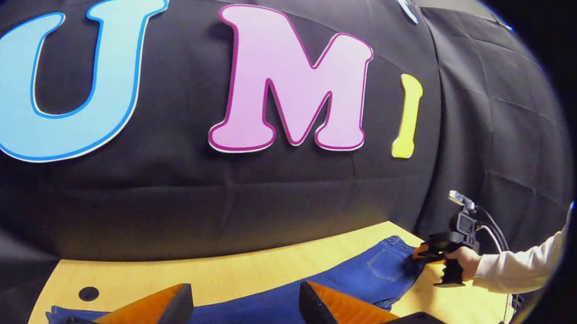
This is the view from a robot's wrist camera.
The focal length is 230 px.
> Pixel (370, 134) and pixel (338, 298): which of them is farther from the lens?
Pixel (370, 134)
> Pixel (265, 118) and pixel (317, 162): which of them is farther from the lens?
Pixel (317, 162)
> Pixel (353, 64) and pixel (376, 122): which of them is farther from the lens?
Pixel (376, 122)
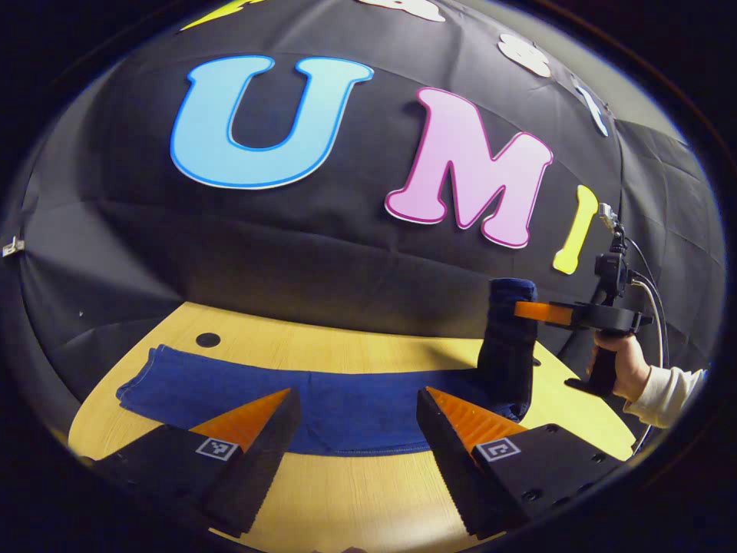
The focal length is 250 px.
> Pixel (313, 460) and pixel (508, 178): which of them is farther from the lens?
Pixel (508, 178)
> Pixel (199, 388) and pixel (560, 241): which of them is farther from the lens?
Pixel (560, 241)
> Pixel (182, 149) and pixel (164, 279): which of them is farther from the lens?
Pixel (164, 279)
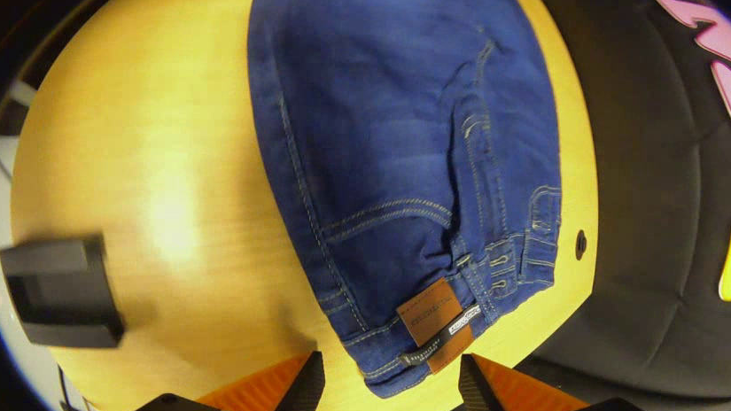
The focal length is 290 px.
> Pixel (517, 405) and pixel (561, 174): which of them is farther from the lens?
Pixel (561, 174)
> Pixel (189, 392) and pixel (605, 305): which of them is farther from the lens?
Pixel (605, 305)
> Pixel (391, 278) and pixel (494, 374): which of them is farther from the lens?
Pixel (391, 278)
